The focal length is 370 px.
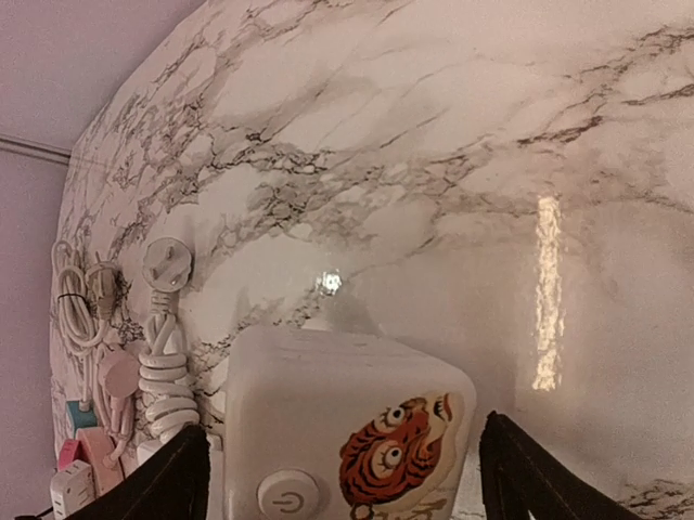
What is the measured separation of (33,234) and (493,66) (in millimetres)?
900

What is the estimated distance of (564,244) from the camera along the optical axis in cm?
9.9

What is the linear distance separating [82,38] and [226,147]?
0.349 metres

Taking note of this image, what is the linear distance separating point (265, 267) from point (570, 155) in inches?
5.53

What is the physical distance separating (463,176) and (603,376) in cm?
8.0

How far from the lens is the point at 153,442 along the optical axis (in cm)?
19.4

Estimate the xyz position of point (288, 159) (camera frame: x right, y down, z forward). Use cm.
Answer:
(-2.4, -4.8, 17.9)

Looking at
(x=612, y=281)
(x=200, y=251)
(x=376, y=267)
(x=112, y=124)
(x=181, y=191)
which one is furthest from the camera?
(x=112, y=124)

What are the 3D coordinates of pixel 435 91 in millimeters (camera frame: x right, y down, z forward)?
(38, -64, 132)

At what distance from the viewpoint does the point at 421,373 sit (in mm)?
83

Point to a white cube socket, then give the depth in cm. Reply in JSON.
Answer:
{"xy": [347, 423], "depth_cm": 7.6}

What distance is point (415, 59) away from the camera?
140mm

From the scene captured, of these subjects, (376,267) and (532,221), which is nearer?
(532,221)

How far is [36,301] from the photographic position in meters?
0.632

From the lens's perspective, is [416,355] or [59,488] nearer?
[416,355]

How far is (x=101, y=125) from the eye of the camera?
477 millimetres

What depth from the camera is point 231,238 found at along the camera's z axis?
201 mm

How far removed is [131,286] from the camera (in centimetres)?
29.1
